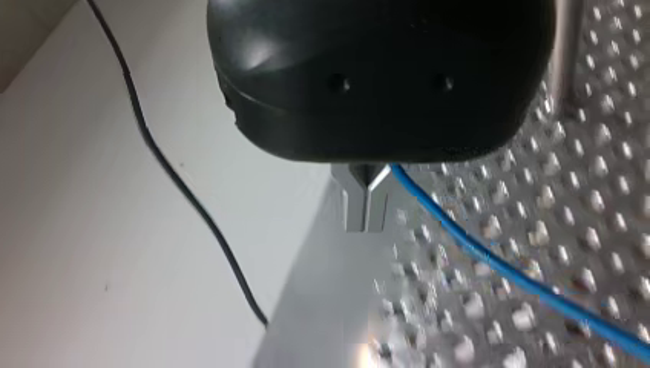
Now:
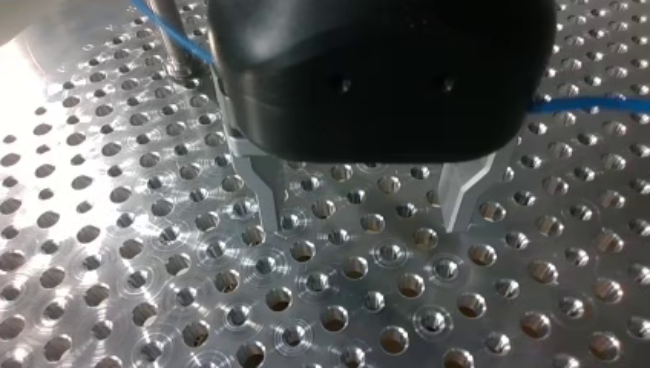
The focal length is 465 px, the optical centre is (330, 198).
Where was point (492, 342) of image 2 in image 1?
out of view
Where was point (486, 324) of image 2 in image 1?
out of view
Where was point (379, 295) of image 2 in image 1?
out of view
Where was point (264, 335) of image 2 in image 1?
out of view
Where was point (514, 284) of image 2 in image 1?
out of view
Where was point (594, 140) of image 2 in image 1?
out of view
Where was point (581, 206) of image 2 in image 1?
out of view
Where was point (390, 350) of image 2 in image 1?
out of view
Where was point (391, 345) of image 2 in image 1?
out of view
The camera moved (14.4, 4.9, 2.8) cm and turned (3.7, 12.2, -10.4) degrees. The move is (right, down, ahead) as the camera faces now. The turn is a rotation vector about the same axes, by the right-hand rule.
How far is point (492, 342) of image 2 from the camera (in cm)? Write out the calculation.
Same point in image 1: out of view, so can't triangulate
Estimated depth ≈ 14.7 cm
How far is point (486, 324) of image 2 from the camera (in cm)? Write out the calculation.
Same point in image 1: out of view, so can't triangulate
Estimated depth ≈ 14.9 cm
